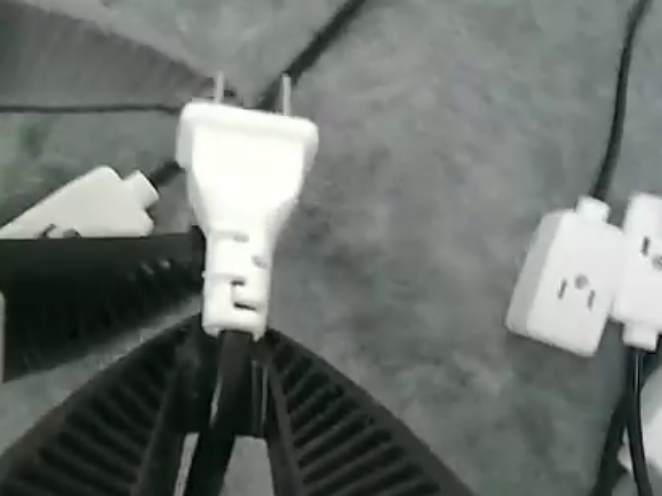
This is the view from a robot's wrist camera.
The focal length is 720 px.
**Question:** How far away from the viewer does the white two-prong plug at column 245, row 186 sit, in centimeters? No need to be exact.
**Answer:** Approx. 12 cm.

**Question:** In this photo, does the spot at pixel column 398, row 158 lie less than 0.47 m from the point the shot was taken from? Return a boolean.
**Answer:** True

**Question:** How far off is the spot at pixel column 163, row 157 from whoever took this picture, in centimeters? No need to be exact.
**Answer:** Approx. 25 cm.

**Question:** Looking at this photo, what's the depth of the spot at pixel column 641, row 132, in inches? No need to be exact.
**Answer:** Approx. 12 in.

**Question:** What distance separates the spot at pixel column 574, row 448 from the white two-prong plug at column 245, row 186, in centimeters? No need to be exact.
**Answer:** Approx. 23 cm.

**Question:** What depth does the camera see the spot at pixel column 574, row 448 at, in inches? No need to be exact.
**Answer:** Approx. 12 in.

